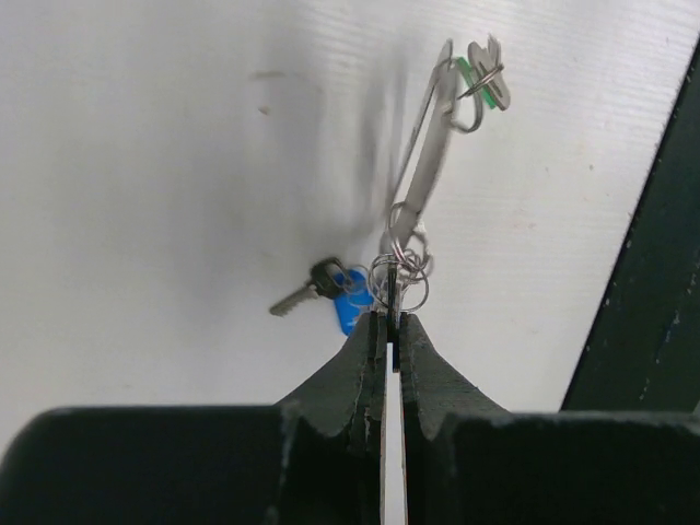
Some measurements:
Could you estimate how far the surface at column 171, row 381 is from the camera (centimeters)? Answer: 30.5 cm
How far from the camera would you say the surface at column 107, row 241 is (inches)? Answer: 10.3 in
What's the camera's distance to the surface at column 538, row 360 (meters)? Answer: 0.334 m
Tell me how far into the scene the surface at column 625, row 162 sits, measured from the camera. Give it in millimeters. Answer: 274 mm
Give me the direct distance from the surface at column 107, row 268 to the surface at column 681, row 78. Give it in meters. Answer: 0.340 m
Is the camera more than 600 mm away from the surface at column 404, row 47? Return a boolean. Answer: False
